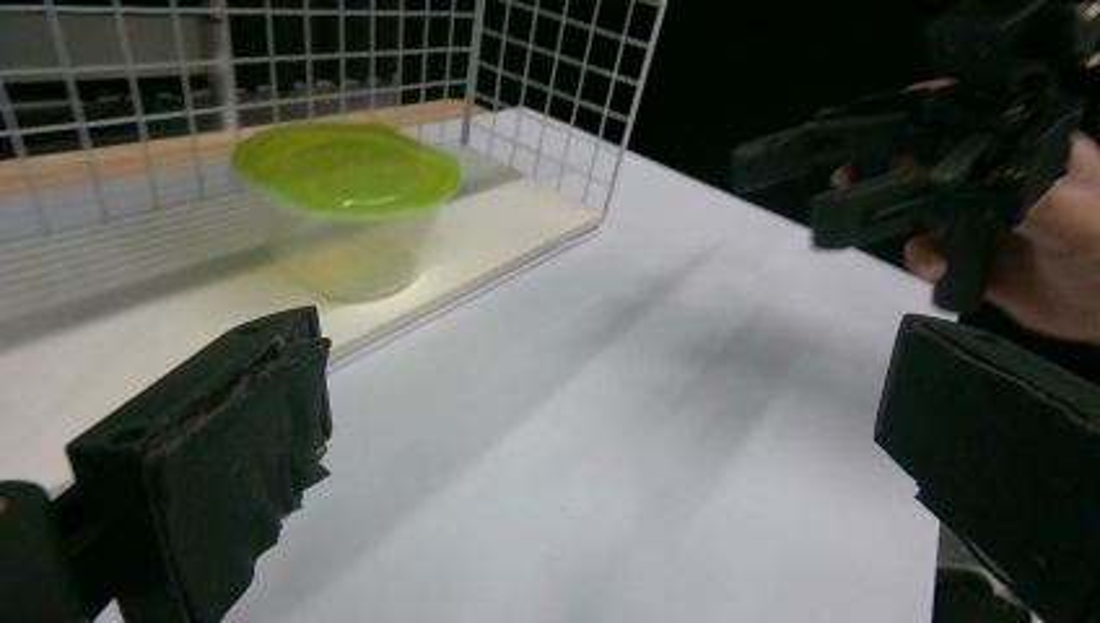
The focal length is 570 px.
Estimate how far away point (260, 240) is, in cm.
31.9
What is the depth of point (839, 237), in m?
0.224
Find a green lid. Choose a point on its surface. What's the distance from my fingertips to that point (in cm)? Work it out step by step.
Where the fingertips would meet: pixel (598, 349), depth ≈ 11.4 cm
Green lid: pixel (346, 170), depth ≈ 28.5 cm
Ahead = object depth - fingertip depth = 28.5 - 11.4 = 17.1 cm
Right of the fingertips ≈ -11.3 cm
Down from the fingertips ≈ -8.0 cm
Total distance = √(ahead² + right² + down²) = √(17.1² + (-11.3)² + (-8.0)²) = 22.0 cm
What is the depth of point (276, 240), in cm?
27.9
